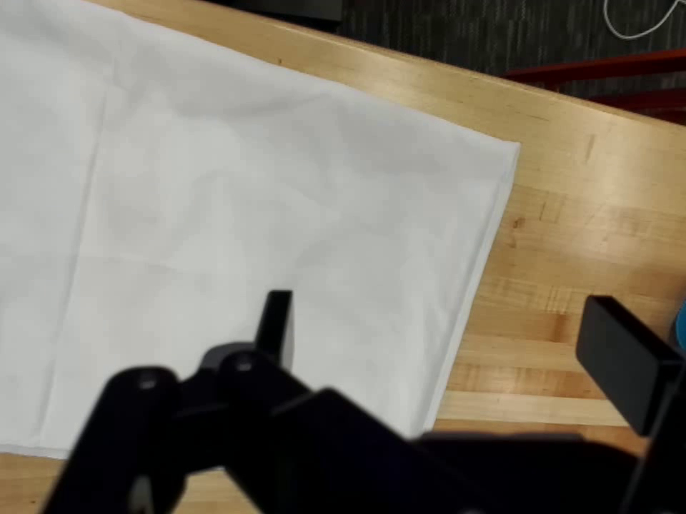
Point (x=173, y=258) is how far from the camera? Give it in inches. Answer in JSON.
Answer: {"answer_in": 14.5}
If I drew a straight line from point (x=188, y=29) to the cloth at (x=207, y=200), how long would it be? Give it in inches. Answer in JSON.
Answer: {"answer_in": 4.5}
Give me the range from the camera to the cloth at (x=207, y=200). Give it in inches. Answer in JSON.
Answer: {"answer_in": 14.5}
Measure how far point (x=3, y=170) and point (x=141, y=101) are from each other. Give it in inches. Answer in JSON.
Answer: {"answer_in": 3.8}
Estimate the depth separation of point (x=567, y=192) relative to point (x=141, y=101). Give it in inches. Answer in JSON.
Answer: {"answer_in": 4.2}
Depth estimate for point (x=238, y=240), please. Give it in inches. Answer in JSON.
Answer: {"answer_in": 14.9}
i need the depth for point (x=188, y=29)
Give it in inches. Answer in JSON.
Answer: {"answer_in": 13.9}
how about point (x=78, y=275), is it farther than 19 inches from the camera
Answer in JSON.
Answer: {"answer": false}
